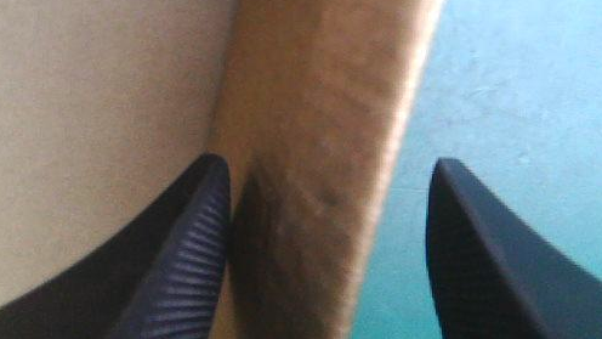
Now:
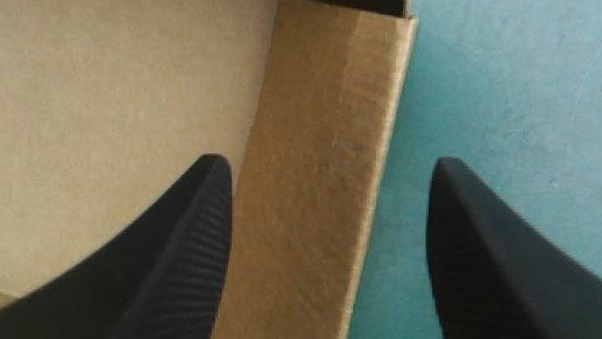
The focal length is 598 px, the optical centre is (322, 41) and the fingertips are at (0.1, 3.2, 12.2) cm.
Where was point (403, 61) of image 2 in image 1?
[431, 19]
